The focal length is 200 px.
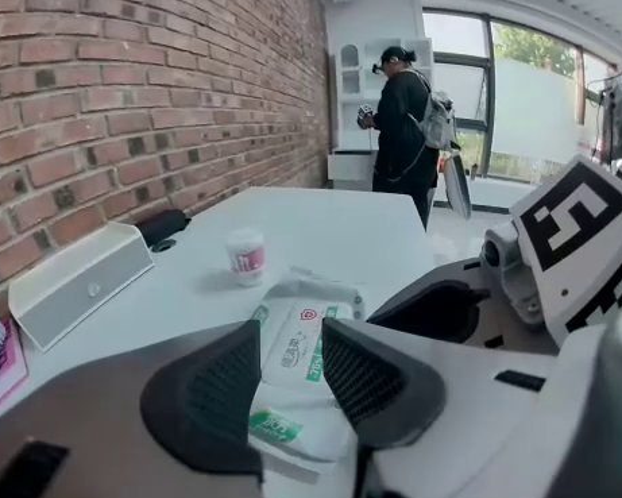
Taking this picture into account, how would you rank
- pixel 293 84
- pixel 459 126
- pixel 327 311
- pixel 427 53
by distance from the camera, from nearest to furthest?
pixel 327 311, pixel 293 84, pixel 427 53, pixel 459 126

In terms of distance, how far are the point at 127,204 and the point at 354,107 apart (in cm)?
232.5

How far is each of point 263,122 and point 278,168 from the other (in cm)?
27.5

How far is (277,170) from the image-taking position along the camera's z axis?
1.051 m

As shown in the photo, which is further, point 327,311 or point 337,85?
point 337,85

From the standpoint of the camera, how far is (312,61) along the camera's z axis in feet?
4.267

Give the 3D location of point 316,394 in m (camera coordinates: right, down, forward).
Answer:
(0.006, 0.105, 0.133)

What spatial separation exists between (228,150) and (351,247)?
58.6cm

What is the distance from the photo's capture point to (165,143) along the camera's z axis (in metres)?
0.404

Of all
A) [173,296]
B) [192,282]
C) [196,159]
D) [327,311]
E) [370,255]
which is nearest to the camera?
[327,311]

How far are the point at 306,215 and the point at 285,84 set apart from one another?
3.231 ft

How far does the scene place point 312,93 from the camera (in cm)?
140.9

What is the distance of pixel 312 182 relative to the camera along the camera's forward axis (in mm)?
1717

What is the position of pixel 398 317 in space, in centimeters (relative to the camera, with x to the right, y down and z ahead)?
(7.4, 5.9, 16.5)

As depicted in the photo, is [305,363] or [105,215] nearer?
[305,363]

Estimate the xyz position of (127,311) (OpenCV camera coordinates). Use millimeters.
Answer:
(-263, 100, 227)

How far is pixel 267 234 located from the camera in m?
0.427

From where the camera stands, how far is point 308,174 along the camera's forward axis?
157.4cm

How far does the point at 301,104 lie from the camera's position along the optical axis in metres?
1.231

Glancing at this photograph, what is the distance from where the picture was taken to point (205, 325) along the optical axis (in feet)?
0.738

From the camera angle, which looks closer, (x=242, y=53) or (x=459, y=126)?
(x=242, y=53)

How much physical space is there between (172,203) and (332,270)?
465 millimetres

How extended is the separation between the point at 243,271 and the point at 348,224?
0.269 metres
